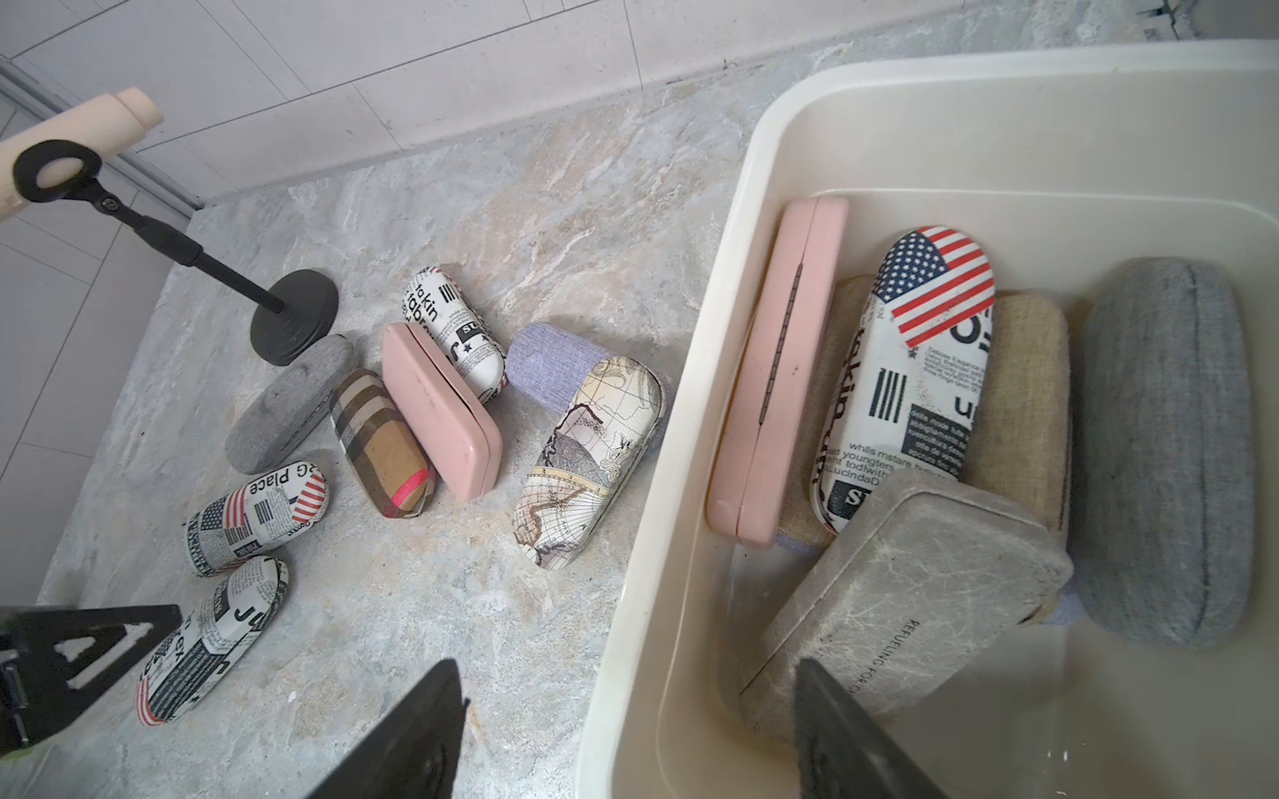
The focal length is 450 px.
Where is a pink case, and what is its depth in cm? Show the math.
Pixel: (761, 428)
Opposite edges: (736, 537), (816, 199)
Span in pixels = √((816 − 736)² + (537 − 199)²) = 347 px
True span ≈ 15.9 cm
Distance = focal length × true span / span in pixels = 450 × 15.9 / 347 = 20.6 cm
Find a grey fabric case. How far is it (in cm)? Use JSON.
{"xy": [943, 564], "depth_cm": 17.6}
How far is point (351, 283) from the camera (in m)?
0.538
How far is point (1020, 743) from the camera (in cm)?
24.4
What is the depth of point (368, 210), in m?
0.571
